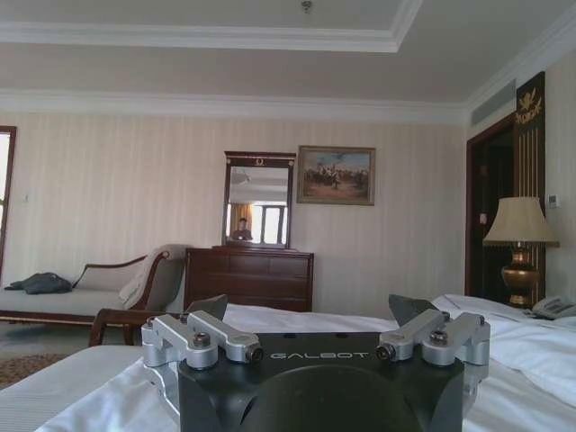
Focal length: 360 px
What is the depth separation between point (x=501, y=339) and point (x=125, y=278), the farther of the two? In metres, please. 2.48 metres
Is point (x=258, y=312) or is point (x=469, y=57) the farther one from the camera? Point (x=469, y=57)
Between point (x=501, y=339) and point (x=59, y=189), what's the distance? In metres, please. 4.12 metres
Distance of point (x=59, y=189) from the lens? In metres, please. 3.73 metres
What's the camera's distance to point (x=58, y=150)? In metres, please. 3.76 metres
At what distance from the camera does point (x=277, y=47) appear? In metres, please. 2.77 metres
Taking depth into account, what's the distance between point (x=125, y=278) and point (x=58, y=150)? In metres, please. 1.57 metres
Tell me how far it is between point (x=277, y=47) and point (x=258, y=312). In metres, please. 2.13 metres
